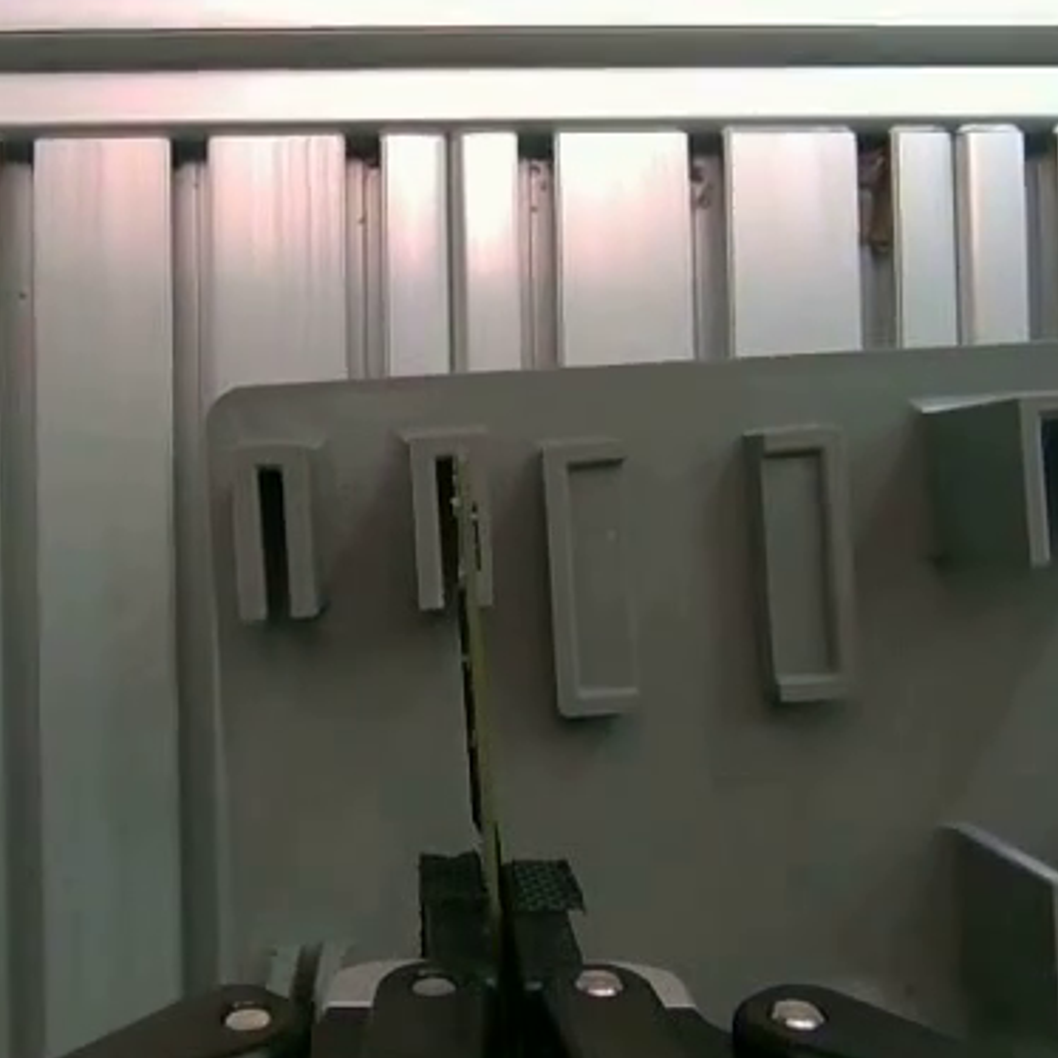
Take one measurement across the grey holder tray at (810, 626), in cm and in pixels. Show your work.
True span ~ 14.4 cm
Edge pixels: (694, 365), (729, 1009)
Span in pixels = sqrt((729 - 694)**2 + (1009 - 365)**2) = 645 px
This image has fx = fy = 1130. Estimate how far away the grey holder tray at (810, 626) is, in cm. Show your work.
Distance = focal length * true span / span in pixels = 1130 * 14.4 / 645 = 25.2 cm
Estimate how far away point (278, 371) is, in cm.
25.5
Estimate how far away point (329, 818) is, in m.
0.247
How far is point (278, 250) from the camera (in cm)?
25.6
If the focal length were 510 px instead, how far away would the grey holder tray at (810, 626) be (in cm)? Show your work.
Distance = focal length * true span / span in pixels = 510 * 14.4 / 645 = 11.4 cm
